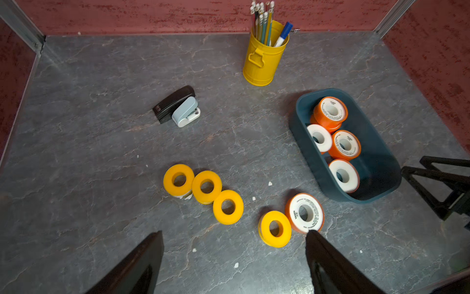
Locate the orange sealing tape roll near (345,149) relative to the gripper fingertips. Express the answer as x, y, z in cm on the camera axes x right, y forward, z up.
(28.3, 32.1, 4.1)

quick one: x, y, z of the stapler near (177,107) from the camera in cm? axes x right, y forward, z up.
(-12.7, 37.6, 8.1)

